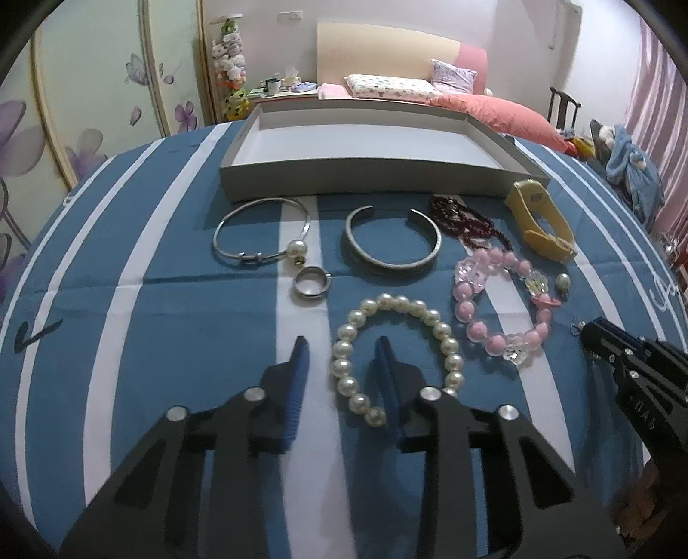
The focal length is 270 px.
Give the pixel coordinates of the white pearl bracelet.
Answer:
[395,357]

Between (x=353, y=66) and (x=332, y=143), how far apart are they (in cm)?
197.6

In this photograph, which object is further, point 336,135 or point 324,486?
point 336,135

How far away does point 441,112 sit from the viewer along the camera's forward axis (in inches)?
13.07

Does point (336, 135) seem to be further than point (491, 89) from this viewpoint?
No

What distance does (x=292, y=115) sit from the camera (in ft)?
1.031

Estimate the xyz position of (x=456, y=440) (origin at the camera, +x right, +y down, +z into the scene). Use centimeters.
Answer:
(3.0, 4.3, 5.7)

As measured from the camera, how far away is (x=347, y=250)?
0.563 feet

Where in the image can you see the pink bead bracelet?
[501,305]

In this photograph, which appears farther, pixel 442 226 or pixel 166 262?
pixel 442 226

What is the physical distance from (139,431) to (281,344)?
0.098 m

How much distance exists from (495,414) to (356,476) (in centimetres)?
6.5

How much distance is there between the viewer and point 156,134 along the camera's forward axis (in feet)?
3.273

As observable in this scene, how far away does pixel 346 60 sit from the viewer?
150.9 cm

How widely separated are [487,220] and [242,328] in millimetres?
202

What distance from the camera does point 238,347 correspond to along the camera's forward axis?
0.127 m

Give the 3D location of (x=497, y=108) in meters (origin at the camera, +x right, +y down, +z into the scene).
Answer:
(0.761, -0.846, 0.929)

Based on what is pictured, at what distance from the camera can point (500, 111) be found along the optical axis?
922mm

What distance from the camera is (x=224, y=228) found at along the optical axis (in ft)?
0.599
